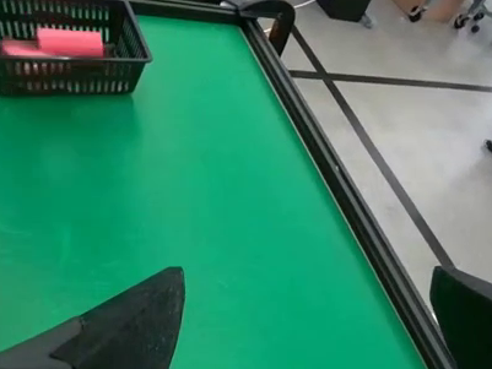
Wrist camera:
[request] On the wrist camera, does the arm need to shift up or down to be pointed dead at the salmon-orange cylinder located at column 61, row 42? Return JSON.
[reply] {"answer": "up"}
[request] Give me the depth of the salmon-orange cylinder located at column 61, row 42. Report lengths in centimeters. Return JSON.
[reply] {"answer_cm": 39.4}
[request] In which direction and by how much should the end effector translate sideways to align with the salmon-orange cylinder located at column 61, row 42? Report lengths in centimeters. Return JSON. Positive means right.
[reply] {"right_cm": -21.9}
